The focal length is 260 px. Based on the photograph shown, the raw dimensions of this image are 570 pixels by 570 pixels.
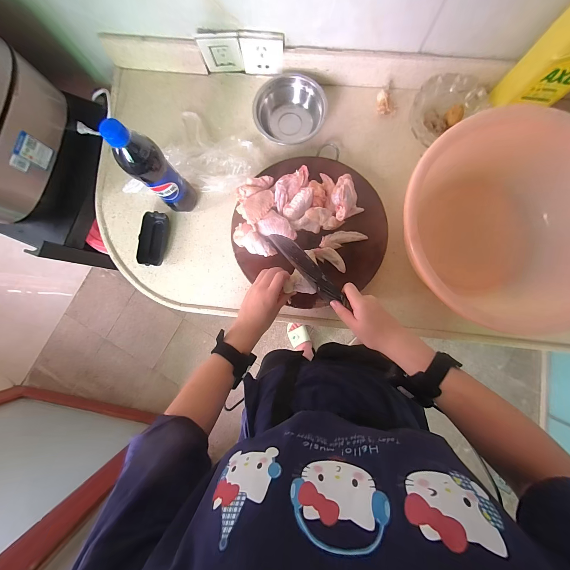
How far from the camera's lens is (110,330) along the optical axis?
1358 mm

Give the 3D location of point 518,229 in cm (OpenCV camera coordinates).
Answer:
(47.5, -11.2, 52.6)

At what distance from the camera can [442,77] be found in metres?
0.52

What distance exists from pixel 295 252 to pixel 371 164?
295 millimetres

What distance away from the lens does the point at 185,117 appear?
578 millimetres

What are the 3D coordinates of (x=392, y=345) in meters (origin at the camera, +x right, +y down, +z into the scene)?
(0.154, 0.086, 0.369)

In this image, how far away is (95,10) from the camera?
47.8 cm

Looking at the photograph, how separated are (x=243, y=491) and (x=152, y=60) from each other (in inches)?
31.01

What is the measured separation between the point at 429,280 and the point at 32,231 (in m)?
0.88

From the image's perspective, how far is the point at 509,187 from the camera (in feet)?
1.70

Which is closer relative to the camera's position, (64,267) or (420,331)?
(420,331)

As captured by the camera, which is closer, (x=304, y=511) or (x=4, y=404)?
(x=304, y=511)

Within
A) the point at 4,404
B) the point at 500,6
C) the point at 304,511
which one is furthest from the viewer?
the point at 4,404

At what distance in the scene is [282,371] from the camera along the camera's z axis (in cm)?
54.1

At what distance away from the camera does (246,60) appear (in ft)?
1.78

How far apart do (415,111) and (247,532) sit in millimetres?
691

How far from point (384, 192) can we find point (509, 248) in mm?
281

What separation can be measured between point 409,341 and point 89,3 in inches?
31.54

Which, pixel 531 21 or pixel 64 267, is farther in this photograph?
pixel 64 267

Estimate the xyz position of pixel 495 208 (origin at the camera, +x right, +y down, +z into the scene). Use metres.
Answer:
(0.445, -0.162, 0.545)

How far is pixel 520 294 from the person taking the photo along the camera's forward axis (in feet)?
1.59

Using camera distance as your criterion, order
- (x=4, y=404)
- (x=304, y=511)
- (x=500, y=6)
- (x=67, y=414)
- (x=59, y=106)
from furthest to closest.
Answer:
(x=67, y=414) > (x=4, y=404) > (x=59, y=106) > (x=500, y=6) > (x=304, y=511)

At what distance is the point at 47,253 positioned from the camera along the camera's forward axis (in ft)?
1.94
